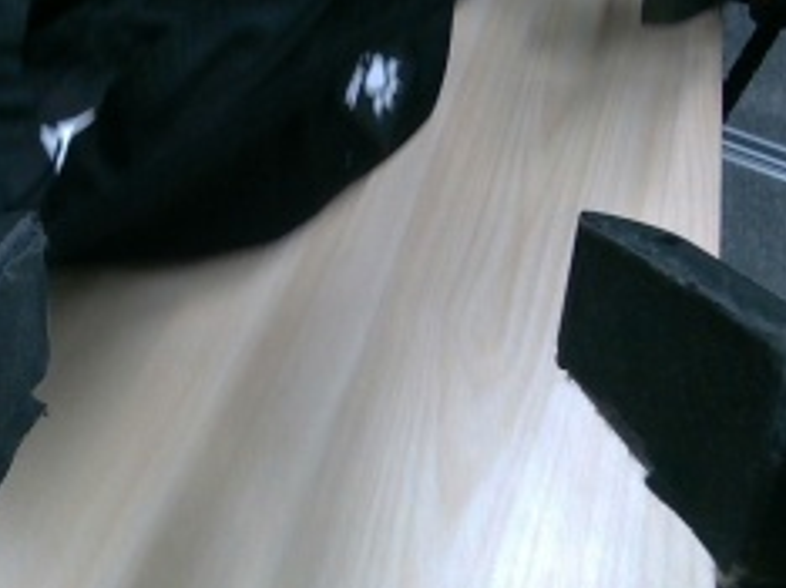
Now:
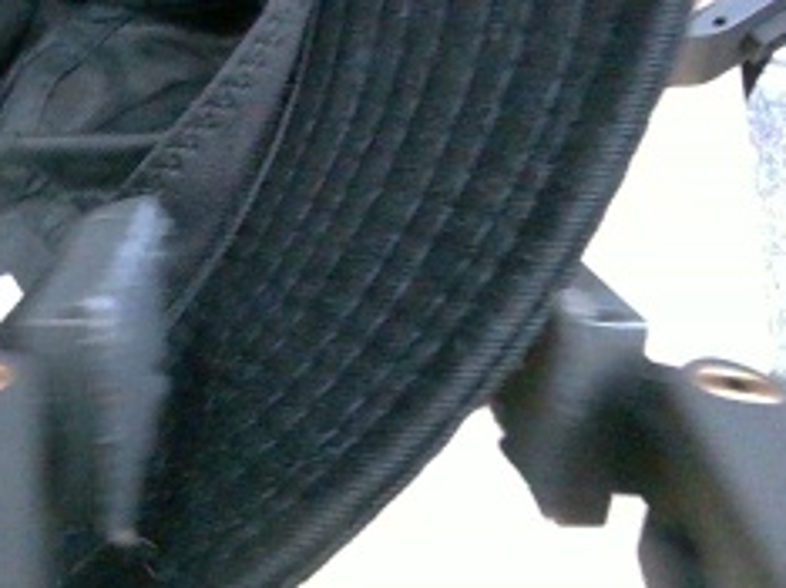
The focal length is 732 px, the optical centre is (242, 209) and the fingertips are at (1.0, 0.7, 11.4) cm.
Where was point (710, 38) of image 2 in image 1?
out of view
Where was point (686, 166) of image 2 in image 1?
[671, 114]
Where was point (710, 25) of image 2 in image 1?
out of view
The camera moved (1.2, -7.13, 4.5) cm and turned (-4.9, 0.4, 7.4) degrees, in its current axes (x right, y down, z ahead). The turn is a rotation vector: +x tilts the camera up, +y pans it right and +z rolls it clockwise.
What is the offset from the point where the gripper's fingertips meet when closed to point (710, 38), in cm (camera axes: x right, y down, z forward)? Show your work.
Same point in image 1: out of view, so can't triangulate
Depth by eye ~ 19.3 cm
Right of the camera ~ 12.5 cm
Down from the camera ~ -4.5 cm
From the fingertips = (right, down, depth) - fingertips = (12.5, -4.5, 19.3) - (1.0, 0.7, 11.4) = (11.5, -5.2, 7.9) cm
Would closing now pinch that exact spot? no
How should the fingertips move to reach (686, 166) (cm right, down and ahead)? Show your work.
Same point in image 1: (671, 114)
Lens distortion: small
Without the rotation = (671, 114) rotated by (4.9, -0.4, -7.4) degrees = (652, -5)
Shift in y = -5 - 166 = -171 px
Pixels from centre = -5 - 209 = -214 px
Depth = (focal length * move down - pixels from centre * move ahead) / shift = (732 * (-7.13) - (-214) * 4.5) / (-171) = (-5219.16 - (-963)) / (-171) = -4256.16 / (-171) = 24.9 cm
Right of the camera ~ 15.3 cm
Down from the camera ~ -1.5 cm
From the fingertips = (right, down, depth) - fingertips = (15.3, -1.5, 24.9) - (1.0, 0.7, 11.4) = (14.3, -2.2, 13.5) cm
Would closing now pinch that exact spot? no
